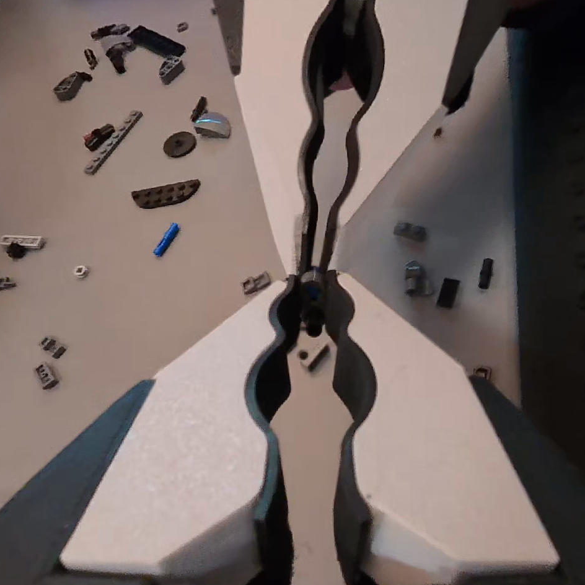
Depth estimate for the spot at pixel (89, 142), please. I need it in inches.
~15 inches.
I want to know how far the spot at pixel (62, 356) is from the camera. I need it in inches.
~12 inches.
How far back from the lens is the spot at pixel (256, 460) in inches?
~3 inches.
